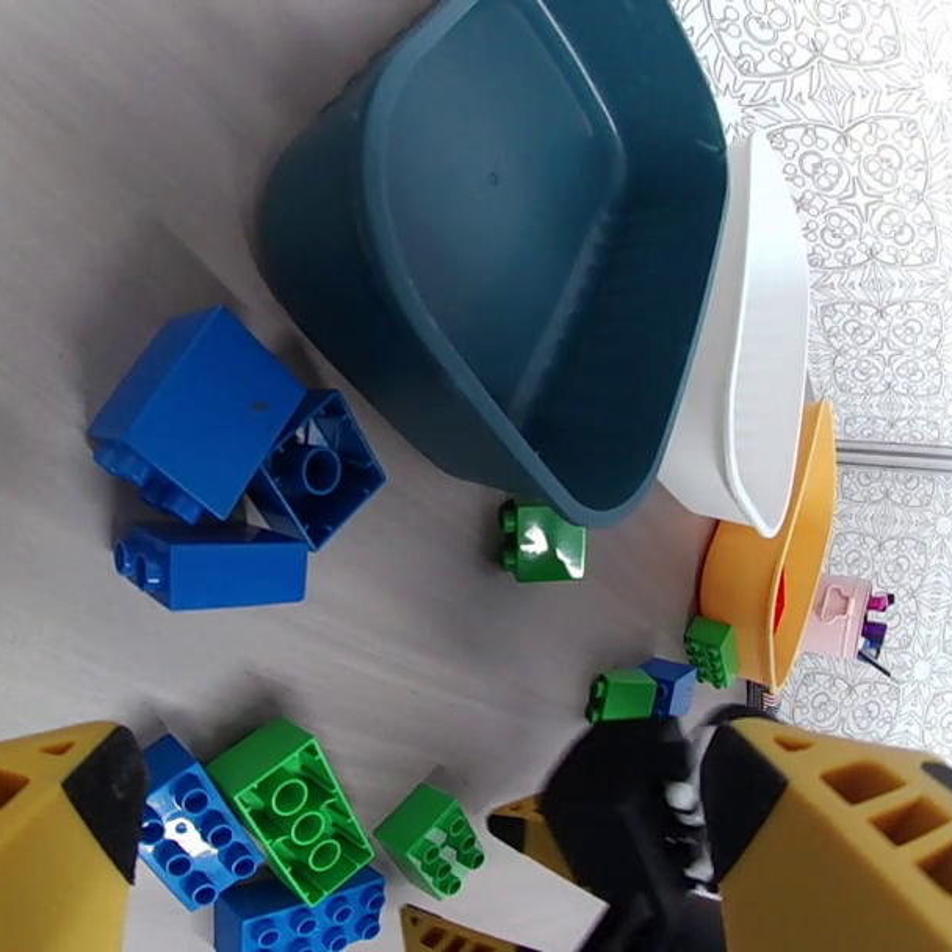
Answer farther or closer: relative to the camera, which way must the blue brick at (x=188, y=428) move to reach the yellow tub at (x=744, y=562)?
Farther
Against the blue brick at (x=188, y=428), is the yellow tub at (x=744, y=562) positioned right or left in this shot?
Right
relative to the camera, is the yellow tub at (x=744, y=562) farther or closer than the small green brick at (x=428, y=838)?
Farther
For the gripper to move toward the blue brick at (x=188, y=428), is the correct image-space direction up or down?
Up
